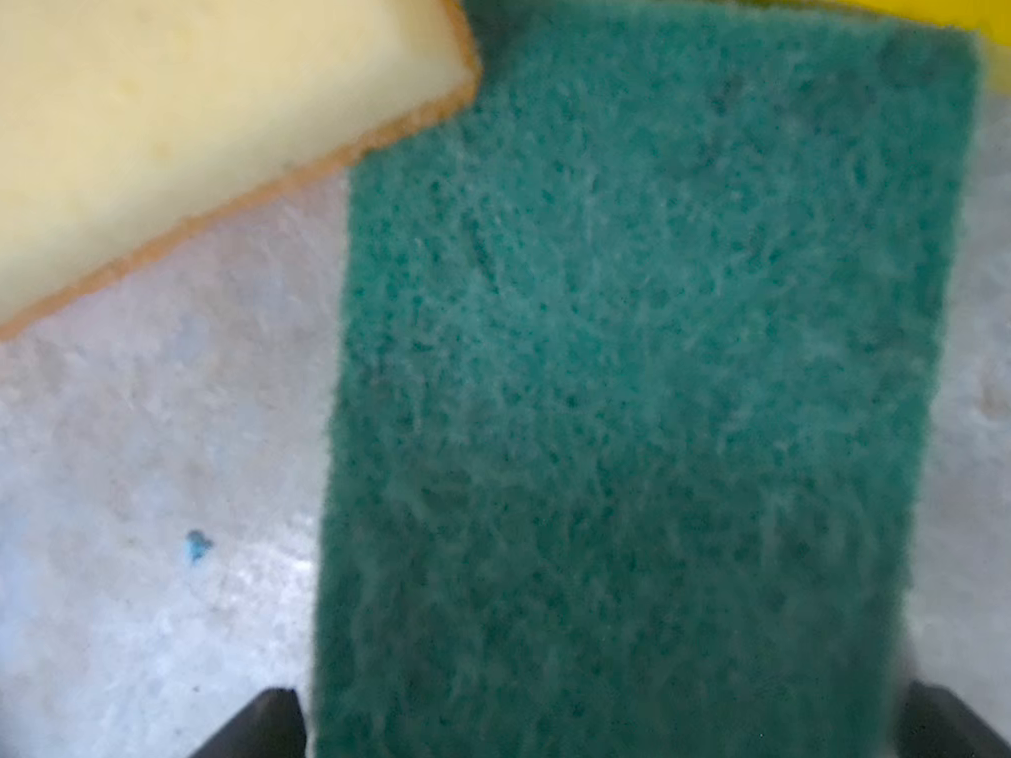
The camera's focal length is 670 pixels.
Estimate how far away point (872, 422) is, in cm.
7.5
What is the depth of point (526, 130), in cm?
7.4
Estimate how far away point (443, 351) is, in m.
0.077
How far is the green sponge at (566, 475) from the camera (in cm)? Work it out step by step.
Real span ≈ 6.7 cm
Edge pixels: (333, 453), (910, 509)
Span in the image = √((910 − 333)² + (509 − 453)²) = 580 px
Distance from the camera = focal length × real span ÷ span in the image = 670 × 6.7 ÷ 580 = 7.7 cm
